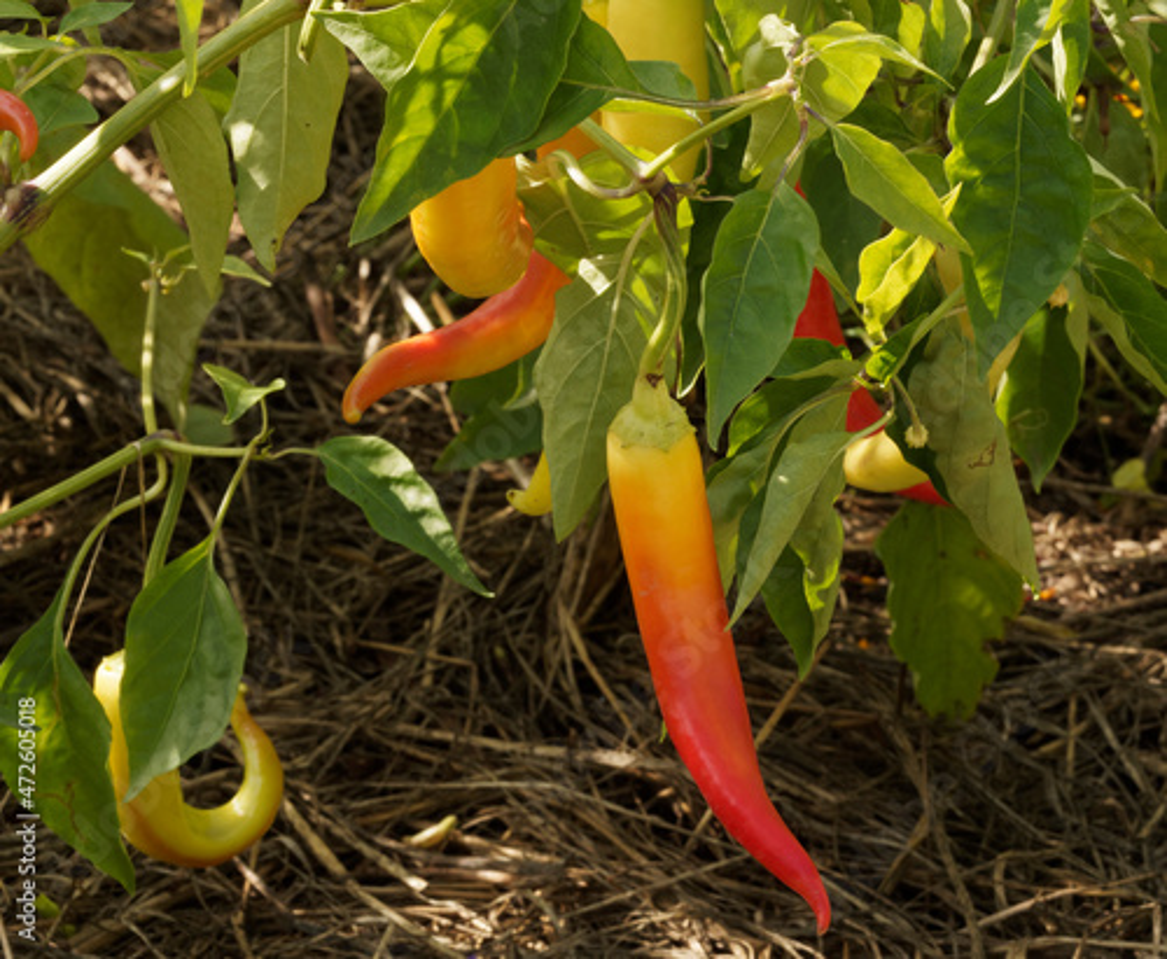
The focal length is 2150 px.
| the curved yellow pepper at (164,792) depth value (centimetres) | 72.8 |
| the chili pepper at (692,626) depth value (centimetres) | 60.1 |
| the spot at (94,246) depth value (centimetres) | 91.9 |
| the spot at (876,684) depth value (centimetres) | 96.4 |
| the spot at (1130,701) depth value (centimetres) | 95.2 |
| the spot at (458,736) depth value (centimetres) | 94.1 |
